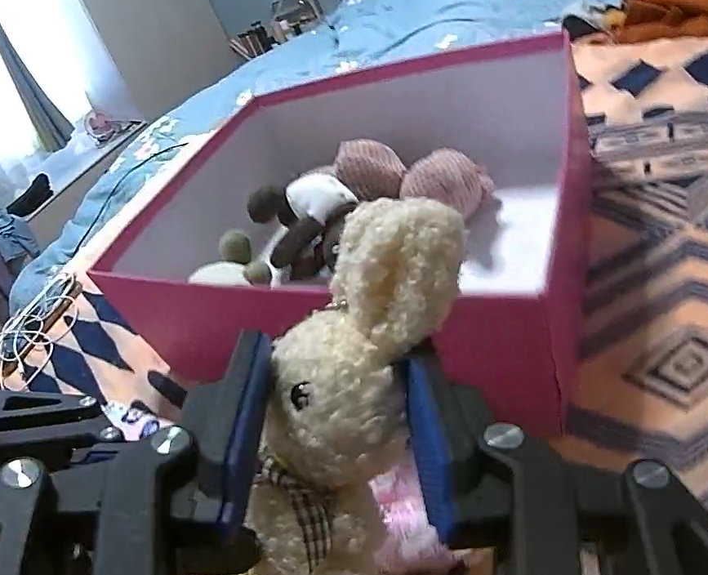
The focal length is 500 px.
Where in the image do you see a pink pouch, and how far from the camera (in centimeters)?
[401,513], 19.4 centimeters

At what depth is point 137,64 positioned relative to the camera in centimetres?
229.7

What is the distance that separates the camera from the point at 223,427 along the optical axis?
3.25 inches

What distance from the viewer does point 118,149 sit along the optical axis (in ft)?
7.44

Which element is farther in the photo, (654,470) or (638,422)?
(638,422)

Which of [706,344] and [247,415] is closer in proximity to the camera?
[247,415]

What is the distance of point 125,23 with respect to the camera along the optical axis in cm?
219.0

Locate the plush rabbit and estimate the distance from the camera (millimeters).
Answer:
(344, 400), 103 millimeters

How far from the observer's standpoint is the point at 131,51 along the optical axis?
225.3 cm

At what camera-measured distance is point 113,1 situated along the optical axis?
2103 millimetres

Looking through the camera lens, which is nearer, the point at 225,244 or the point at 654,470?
the point at 654,470

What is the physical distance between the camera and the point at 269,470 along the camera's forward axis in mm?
111

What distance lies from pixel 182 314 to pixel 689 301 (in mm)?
286

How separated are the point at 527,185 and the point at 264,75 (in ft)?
3.65

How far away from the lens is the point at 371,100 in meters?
0.39

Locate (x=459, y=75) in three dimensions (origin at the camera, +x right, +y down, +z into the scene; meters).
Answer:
(0.080, -0.156, 0.345)

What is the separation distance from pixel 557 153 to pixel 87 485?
37.9 cm

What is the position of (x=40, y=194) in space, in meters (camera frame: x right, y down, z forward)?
(-1.496, -0.400, 2.034)

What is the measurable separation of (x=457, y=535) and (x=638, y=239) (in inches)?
10.80
